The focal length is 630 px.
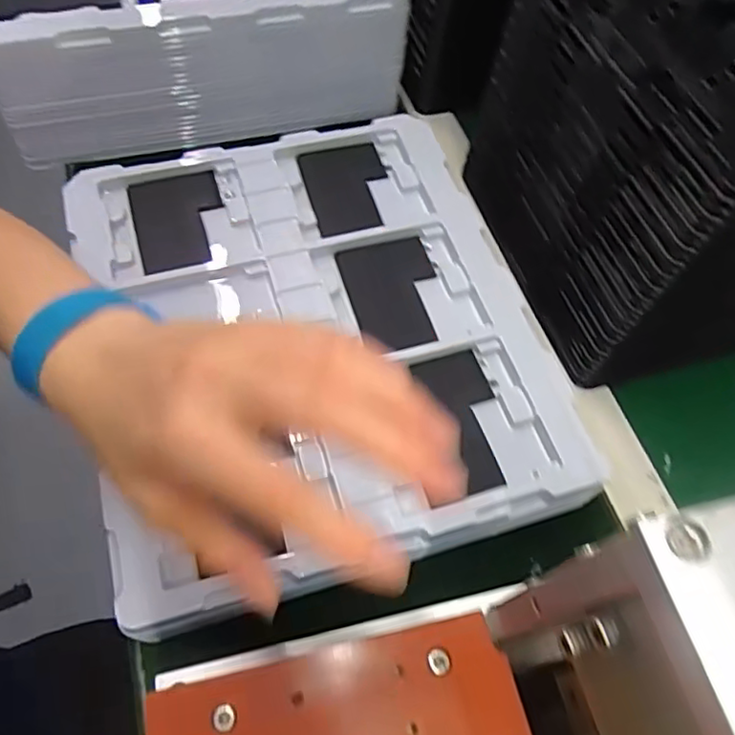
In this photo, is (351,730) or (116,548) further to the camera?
(116,548)

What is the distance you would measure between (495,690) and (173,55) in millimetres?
450

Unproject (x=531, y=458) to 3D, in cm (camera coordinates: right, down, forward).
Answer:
(9.6, 5.3, 37.4)

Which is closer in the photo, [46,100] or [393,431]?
[393,431]

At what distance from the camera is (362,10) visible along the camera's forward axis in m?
0.472

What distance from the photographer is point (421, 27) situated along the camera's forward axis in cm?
50.0

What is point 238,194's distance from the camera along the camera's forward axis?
1.501 ft

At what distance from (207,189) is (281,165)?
0.060 m

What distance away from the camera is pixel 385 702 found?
0.246 meters

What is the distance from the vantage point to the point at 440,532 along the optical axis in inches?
13.60

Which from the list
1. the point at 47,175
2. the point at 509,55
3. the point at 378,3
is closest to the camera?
the point at 509,55

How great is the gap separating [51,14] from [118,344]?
1.073 ft

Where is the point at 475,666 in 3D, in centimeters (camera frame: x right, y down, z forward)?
(4.2, 11.7, 25.1)

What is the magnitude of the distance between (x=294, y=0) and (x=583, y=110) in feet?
0.786

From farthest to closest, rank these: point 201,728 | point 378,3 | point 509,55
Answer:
point 378,3 → point 509,55 → point 201,728

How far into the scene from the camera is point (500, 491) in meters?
0.358

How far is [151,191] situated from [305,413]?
1.145 ft

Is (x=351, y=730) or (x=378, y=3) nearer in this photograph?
(x=351, y=730)

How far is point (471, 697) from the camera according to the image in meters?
0.247

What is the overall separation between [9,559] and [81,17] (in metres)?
0.396

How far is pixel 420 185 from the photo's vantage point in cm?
47.4

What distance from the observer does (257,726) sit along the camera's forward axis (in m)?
0.239

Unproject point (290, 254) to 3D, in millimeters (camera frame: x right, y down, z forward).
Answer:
(-54, -78, 430)
